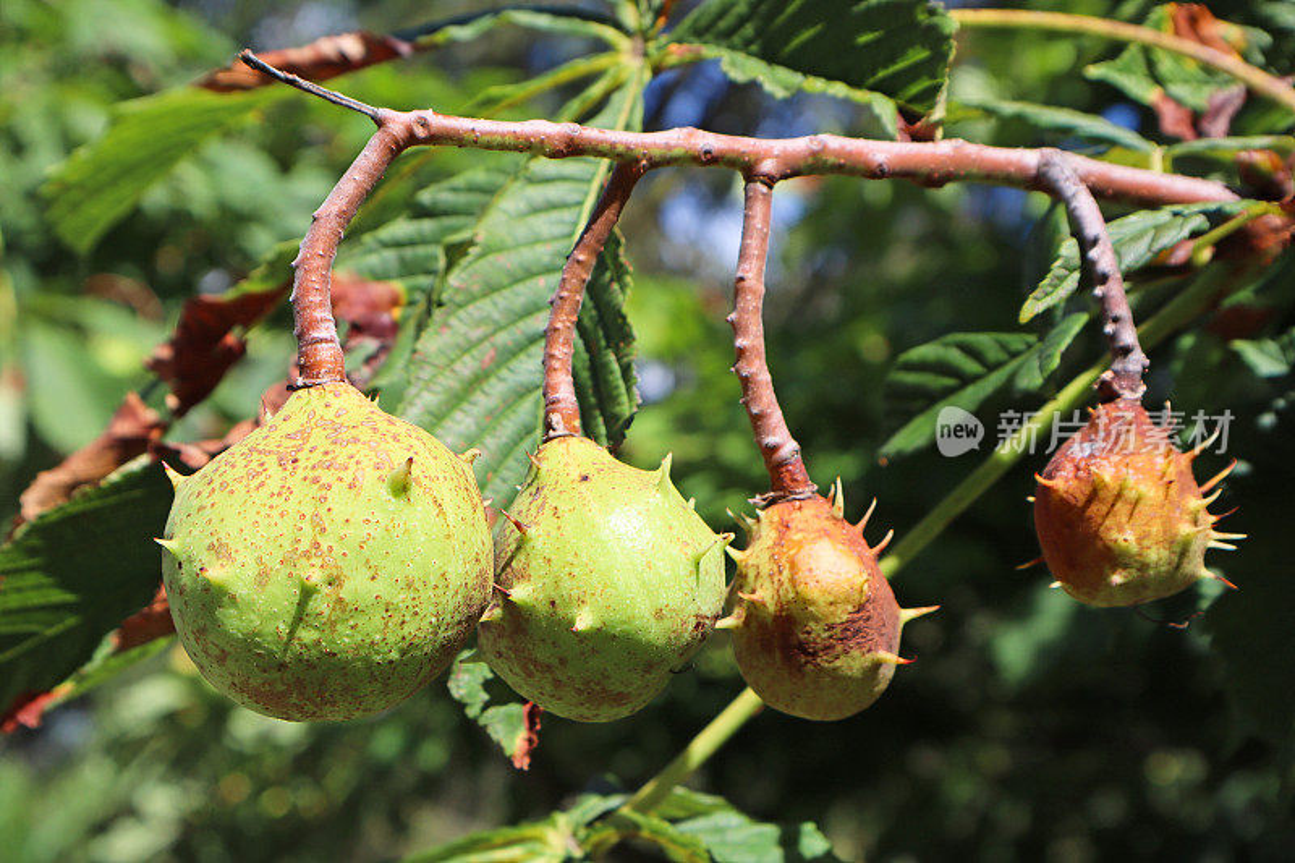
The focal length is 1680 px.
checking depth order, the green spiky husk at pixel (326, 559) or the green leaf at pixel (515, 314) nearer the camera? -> the green spiky husk
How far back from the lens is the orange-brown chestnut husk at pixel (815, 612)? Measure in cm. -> 24.3 cm
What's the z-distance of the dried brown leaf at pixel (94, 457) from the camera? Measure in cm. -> 32.8 cm
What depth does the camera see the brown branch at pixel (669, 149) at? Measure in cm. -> 25.6 cm
